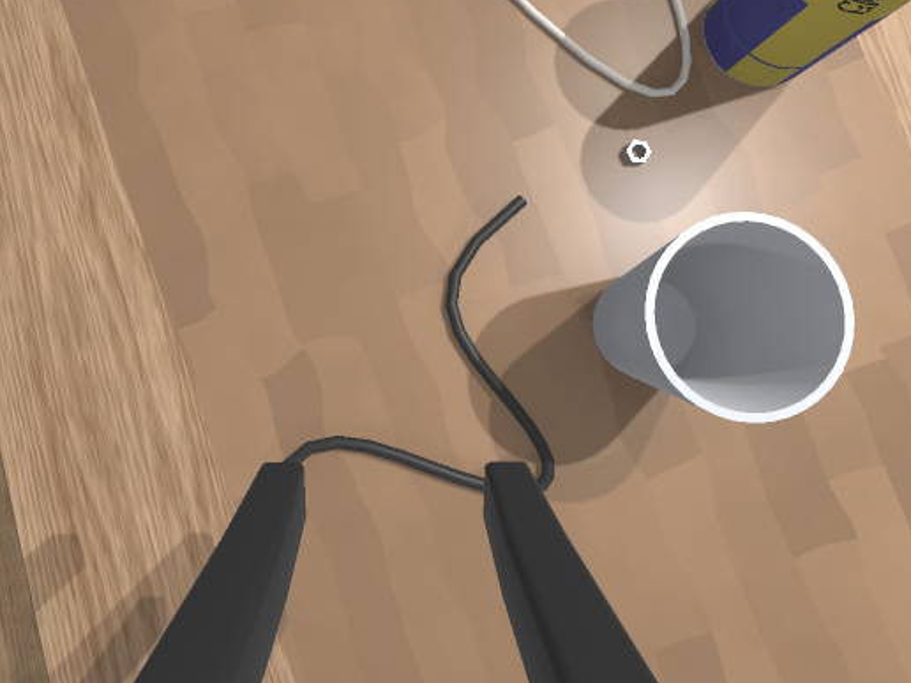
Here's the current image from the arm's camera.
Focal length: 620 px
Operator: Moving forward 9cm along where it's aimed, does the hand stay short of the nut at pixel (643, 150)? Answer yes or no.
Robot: Yes
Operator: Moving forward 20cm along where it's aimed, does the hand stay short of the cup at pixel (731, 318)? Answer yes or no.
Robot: No
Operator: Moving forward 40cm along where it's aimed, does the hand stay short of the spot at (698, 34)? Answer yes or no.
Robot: No
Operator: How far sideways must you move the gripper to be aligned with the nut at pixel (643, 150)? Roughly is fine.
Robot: Right 11cm
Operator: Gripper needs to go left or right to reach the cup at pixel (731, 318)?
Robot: Right
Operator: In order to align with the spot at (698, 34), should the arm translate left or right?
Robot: Right
